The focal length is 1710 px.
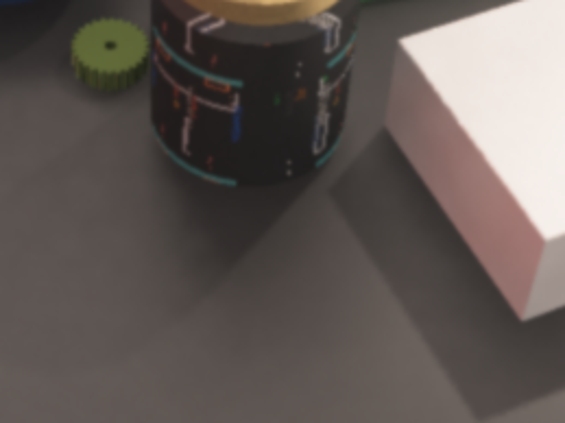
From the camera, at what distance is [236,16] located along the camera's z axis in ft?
2.160

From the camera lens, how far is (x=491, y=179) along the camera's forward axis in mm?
684

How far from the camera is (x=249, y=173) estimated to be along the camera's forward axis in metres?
0.722

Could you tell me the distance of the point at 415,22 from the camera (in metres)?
0.807

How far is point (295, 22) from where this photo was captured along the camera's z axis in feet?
2.184

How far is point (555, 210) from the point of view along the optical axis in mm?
668

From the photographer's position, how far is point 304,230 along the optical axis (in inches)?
28.47

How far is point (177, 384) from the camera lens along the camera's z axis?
669 mm
